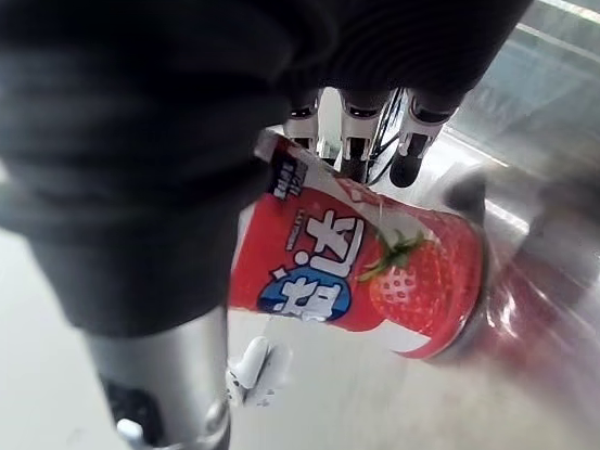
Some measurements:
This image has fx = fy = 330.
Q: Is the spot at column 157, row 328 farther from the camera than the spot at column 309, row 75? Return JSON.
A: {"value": false}
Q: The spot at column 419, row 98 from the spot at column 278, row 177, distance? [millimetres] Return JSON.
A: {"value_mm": 58}
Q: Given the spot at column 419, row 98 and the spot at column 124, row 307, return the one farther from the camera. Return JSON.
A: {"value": "spot at column 419, row 98"}
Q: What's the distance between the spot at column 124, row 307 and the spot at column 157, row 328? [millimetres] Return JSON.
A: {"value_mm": 8}
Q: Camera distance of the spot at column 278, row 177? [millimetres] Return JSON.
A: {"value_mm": 121}
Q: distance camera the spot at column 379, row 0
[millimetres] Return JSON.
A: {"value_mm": 65}
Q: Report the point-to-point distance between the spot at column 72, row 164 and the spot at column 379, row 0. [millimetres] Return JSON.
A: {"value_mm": 61}
